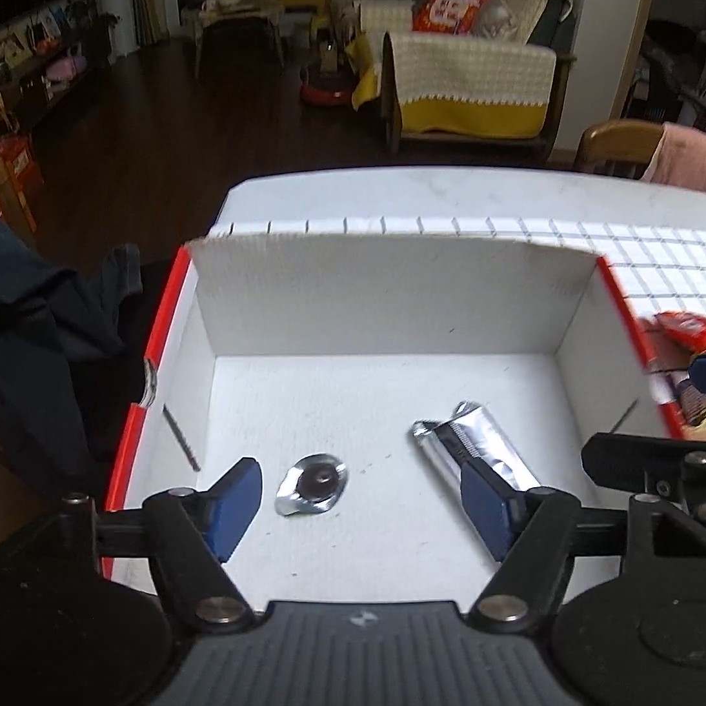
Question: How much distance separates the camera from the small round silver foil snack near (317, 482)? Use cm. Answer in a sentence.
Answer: The depth is 29.3 centimetres.

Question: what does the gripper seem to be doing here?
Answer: reaching into a box to pick something up

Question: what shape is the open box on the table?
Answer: rectangular

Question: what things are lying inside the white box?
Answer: a small foil piece with a dark center and a silver packet

